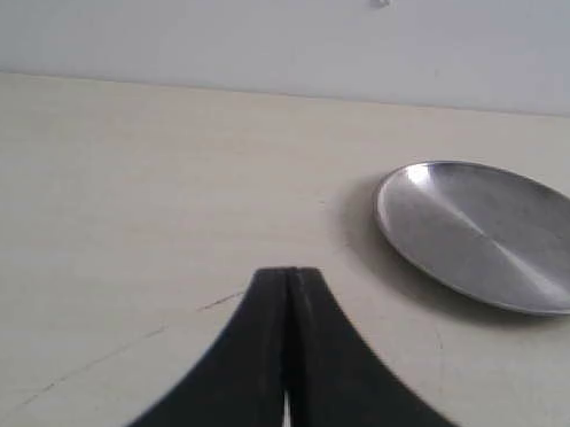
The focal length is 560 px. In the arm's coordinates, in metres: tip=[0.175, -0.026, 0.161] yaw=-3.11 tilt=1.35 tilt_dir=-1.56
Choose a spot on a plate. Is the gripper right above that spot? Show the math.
Plate: at (499, 235)
Going straight down, the gripper lands: below the picture
Gap right in the picture: about 0.198 m
Gap up in the picture: about 0.282 m
Picture right, in the arm's axes = (cos(yaw), sin(yaw)) = (cos(-3.11), sin(-3.11)) = (-1.000, -0.032)
Picture up, in the arm's axes = (-sin(yaw), cos(yaw)) = (0.032, -1.000)
Move = gap right * picture right + gap up * picture up = 0.198 * (-1.000, -0.032) + 0.282 * (0.032, -1.000) = (-0.189, -0.288) m
Goal = tip + move = (0.175, -0.026) + (-0.189, -0.288) = (-0.014, -0.314) m
Distance to move = sqrt((-0.189)^2 + (-0.288)^2) = 0.344 m
Lined up (within 0.02 m)? 0.344 >= 0.02, so no
